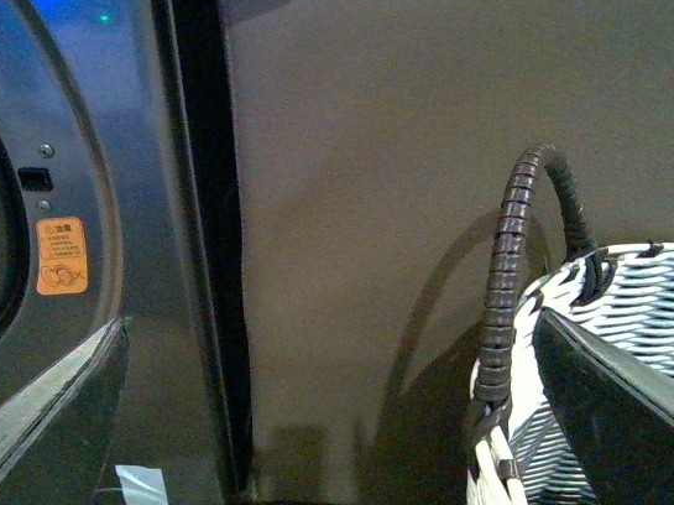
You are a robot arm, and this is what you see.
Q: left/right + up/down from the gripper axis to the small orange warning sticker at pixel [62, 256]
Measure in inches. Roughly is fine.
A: 6 left and 5 down
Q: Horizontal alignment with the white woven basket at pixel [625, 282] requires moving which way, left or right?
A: right
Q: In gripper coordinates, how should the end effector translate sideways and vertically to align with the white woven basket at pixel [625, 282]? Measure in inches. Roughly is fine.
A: 8 right and 4 down
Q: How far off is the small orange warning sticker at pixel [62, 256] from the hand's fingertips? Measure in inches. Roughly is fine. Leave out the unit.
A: 11
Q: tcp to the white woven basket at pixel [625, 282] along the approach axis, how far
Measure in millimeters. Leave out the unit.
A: 156
